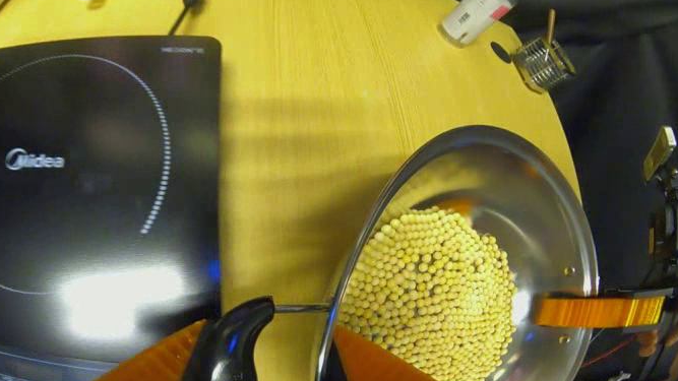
- The table located at 306,75 to pixel 370,377, how far? Report lengths in inches.
- Approximately 12.3in
- Quick check: how far is pixel 358,115 from the induction cooktop located at 72,197? Report lengths in inches.
- Approximately 10.8in
- Please tell me the depth of the table located at 306,75 as seen from the camera. Report lengths in inches.
- Approximately 12.7in
- farther from camera: pixel 541,168 than the induction cooktop located at 72,197?
- Yes
- Tell me the distance between the camera and pixel 82,312. Report lengths in inches.
- Approximately 5.6in
- Give me the range from the camera to pixel 370,377. Report lengths in inches.
- Approximately 3.7in
- Which of pixel 34,312 and pixel 292,251 is at the greater distance from the camera?
- Pixel 292,251
- How far into the scene is pixel 358,115, counting from the camera? Report lengths in inches.
- Approximately 13.0in
